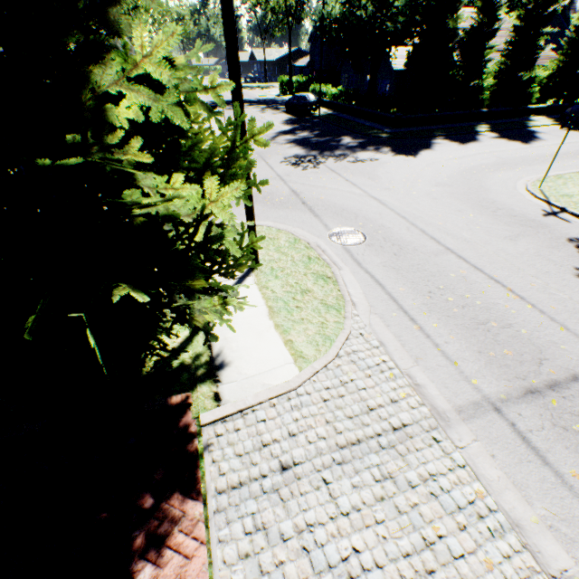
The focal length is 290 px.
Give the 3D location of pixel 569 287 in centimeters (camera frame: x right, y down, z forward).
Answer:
(649, -5, 671)

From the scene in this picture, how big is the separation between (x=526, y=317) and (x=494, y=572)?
15.3 feet

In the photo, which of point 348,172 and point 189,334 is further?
point 348,172

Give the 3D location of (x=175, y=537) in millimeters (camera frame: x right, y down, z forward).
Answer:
(-1282, 2805, 3270)

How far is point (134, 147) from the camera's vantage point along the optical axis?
2.78 meters

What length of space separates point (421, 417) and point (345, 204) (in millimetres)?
8172

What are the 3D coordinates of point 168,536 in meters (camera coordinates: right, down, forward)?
(-1.37, 2.79, 3.28)

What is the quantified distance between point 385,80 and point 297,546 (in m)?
44.0

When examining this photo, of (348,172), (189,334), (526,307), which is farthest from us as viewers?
(348,172)

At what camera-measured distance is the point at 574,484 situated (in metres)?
3.62

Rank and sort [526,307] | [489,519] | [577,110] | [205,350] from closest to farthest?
[489,519] → [205,350] → [526,307] → [577,110]

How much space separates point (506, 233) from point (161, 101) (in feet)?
32.6

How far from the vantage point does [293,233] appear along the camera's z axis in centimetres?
885

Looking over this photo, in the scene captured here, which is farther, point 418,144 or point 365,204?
point 418,144

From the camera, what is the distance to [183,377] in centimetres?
492

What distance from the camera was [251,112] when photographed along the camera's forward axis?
101 ft

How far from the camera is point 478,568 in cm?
303

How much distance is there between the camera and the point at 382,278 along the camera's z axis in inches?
280

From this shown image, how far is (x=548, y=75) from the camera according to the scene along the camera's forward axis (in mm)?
26125

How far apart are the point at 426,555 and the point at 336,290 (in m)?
4.53

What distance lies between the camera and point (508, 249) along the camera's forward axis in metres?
8.09

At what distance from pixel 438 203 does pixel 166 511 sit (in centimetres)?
1165

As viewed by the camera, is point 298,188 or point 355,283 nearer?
point 355,283
